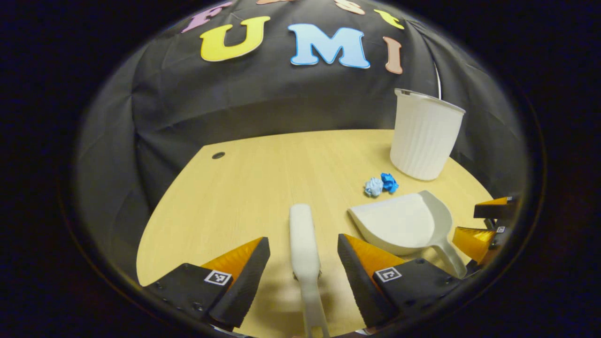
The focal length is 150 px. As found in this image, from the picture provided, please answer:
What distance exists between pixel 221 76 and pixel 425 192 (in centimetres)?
86.6

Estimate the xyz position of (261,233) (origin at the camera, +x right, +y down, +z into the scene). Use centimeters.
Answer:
(-7.3, 13.3, 25.5)

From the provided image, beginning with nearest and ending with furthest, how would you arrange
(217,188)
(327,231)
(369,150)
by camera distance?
(327,231), (217,188), (369,150)

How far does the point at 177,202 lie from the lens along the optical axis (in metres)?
0.314

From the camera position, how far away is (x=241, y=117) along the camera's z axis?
0.598m

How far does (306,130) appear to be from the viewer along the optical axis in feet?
2.264

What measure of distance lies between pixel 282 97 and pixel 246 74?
20.8 cm

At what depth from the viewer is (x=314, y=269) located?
0.142m

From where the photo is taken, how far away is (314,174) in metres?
0.415

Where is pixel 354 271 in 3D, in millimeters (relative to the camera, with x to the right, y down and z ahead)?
(39, 81, 80)

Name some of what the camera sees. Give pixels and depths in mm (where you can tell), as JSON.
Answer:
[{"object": "dustpan", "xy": [403, 221]}, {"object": "white broom", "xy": [303, 241], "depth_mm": 175}, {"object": "wooden desk", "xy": [262, 173], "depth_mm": 425}]

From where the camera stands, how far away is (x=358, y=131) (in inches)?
28.24

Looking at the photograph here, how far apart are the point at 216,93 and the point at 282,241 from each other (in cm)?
68.2

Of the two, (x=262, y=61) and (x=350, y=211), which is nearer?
(x=350, y=211)

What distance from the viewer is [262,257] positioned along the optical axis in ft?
0.368

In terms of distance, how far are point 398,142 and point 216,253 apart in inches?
22.06

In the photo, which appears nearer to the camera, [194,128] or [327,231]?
[327,231]

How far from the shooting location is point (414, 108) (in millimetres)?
268
